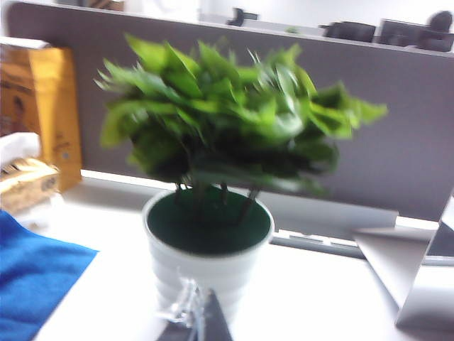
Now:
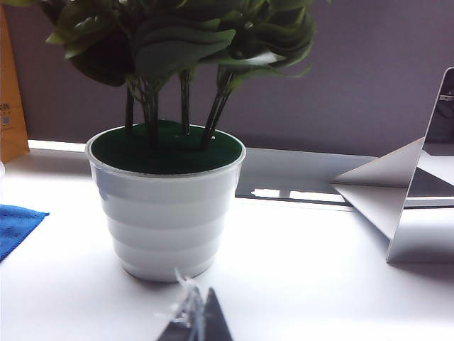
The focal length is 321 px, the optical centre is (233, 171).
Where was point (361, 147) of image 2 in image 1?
[383, 200]
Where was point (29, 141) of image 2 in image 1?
[82, 171]
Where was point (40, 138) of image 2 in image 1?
[93, 169]
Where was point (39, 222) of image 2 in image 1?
[92, 259]
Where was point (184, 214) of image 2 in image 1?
[219, 284]
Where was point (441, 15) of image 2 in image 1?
out of view
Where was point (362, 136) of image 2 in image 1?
[385, 190]
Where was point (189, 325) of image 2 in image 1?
on the gripper
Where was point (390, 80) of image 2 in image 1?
[416, 143]
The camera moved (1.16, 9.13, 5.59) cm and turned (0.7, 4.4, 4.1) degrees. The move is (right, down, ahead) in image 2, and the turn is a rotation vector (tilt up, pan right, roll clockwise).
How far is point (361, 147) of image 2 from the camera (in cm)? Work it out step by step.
Same point in image 1: (383, 200)
Lens distortion: small
Without the rotation = (383, 200) rotated by (-0.7, -4.4, -4.1) degrees = (356, 193)
Disparity in y = 193 - 147 = 46 px
Pixels from centre = 193 - 171 = 22 px
Depth = (focal length * move down - pixels from centre * move ahead) / disparity = (321 * 9.13 - 22 * 5.59) / 46 = (2930.73 - 122.98) / 46 = 2807.75 / 46 = 61.0 cm
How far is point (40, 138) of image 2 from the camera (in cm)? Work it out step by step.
Same point in image 1: (93, 169)
Lens distortion: small
Without the rotation = (93, 169) rotated by (-0.7, -4.4, -4.1) degrees = (63, 184)
Disparity in y = 184 - 138 = 46 px
Pixels from centre = 184 - 171 = 13 px
Depth = (focal length * move down - pixels from centre * move ahead) / disparity = (321 * 9.13 - 13 * 5.59) / 46 = (2930.73 - 72.67) / 46 = 2858.06 / 46 = 62.1 cm
